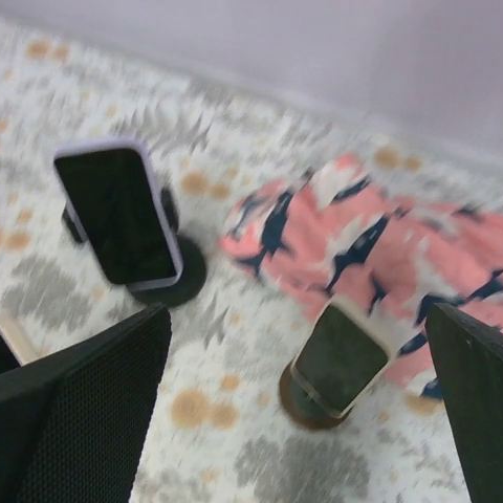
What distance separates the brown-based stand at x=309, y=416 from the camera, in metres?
Maybe 0.532 metres.
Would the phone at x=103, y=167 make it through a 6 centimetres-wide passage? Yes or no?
no
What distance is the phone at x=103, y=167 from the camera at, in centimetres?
The camera is 35.8 centimetres from the phone at x=103, y=167.
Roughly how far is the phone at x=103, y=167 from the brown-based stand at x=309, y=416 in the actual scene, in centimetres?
I'd say 35.4 centimetres.
